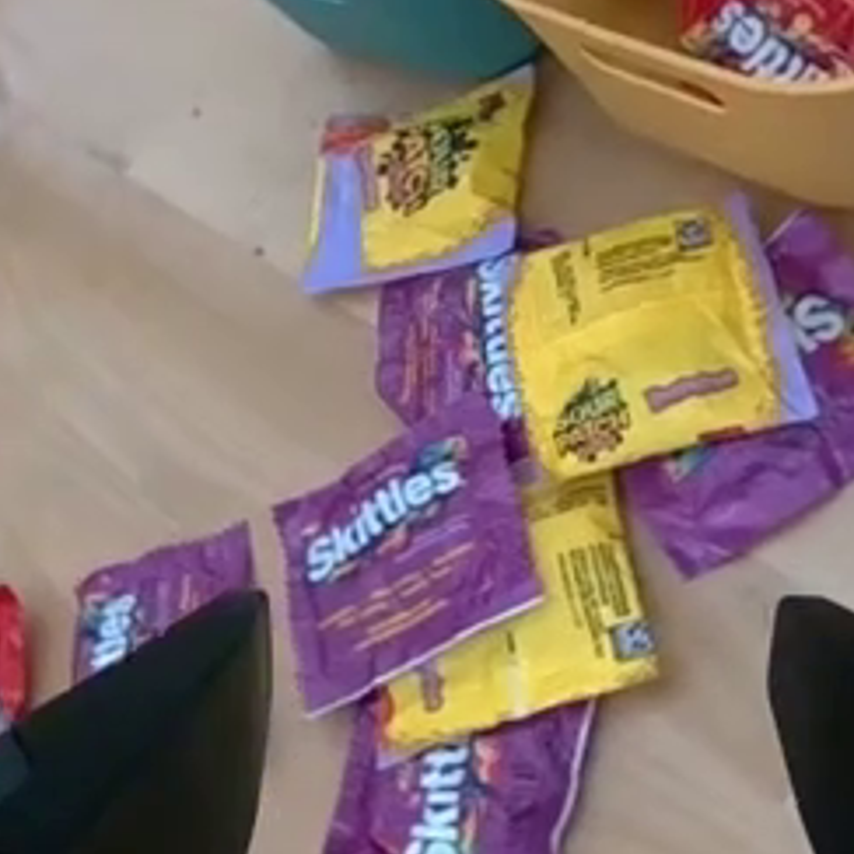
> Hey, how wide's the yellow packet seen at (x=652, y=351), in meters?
Approx. 0.075 m.
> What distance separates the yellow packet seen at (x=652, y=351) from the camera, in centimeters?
Approx. 31.1 cm.
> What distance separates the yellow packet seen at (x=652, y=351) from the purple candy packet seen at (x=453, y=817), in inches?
Approx. 5.3 in.
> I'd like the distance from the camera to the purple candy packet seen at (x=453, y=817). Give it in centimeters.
Approx. 29.5 cm.
